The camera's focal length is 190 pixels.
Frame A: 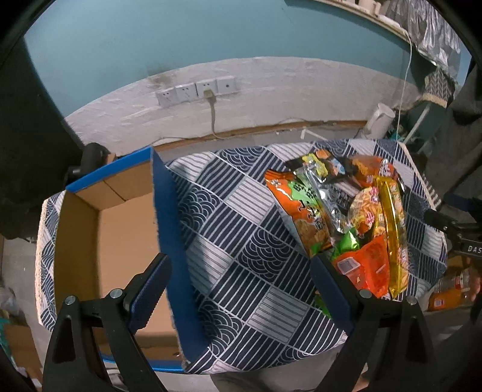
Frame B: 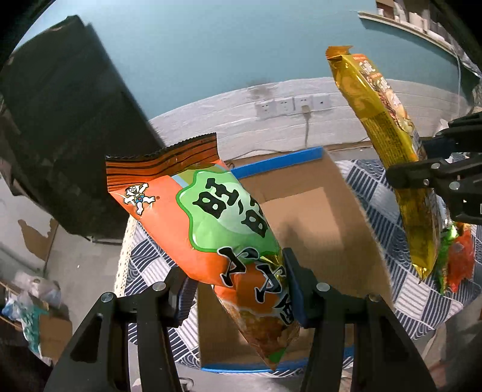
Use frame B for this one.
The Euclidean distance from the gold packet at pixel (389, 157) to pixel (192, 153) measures 13.5 cm.
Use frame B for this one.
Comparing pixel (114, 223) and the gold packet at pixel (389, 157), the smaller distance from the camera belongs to the gold packet at pixel (389, 157).
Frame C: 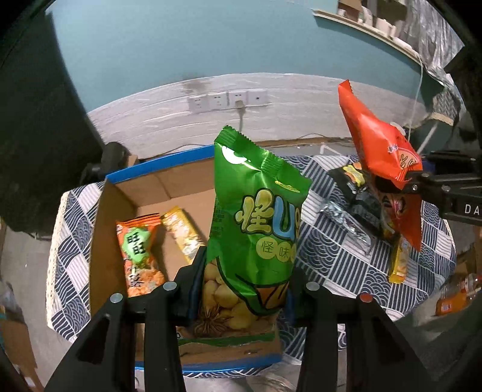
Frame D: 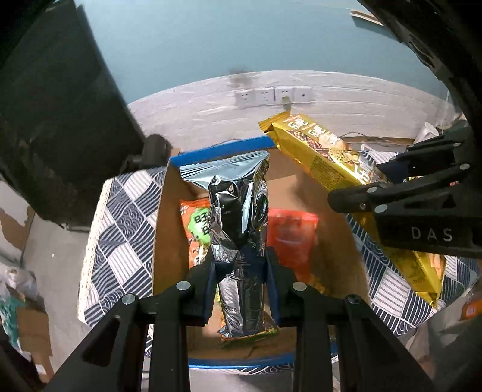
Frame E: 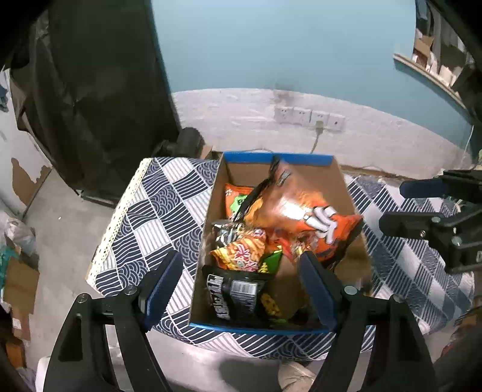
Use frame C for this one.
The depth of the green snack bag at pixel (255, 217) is 8.5 cm.
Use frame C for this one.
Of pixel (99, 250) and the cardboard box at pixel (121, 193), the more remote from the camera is the cardboard box at pixel (121, 193).
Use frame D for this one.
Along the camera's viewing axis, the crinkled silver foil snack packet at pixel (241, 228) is 8.8 cm out.
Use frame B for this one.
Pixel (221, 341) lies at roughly 21.4 cm from the camera.
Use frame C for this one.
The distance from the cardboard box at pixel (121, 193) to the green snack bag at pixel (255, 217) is 32.7 cm.
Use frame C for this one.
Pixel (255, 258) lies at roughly 7.9 cm from the camera.
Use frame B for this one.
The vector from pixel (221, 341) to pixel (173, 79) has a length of 83.9 cm.
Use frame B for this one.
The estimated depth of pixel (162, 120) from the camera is 76.2 cm.
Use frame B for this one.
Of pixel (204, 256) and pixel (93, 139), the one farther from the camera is pixel (93, 139).
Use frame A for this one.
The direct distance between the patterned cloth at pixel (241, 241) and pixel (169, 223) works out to 11.6 cm.
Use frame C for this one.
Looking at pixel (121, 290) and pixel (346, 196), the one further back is pixel (346, 196).
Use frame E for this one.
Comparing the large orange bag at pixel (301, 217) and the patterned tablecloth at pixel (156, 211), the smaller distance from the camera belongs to the large orange bag.
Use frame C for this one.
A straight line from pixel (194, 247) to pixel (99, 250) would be 15.4 cm long.
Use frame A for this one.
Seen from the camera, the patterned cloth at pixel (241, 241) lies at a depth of 29.2 cm.
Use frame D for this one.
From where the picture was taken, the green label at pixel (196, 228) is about 26.4 cm away.
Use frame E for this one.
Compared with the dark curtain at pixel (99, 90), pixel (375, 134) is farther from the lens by 33.5 cm.
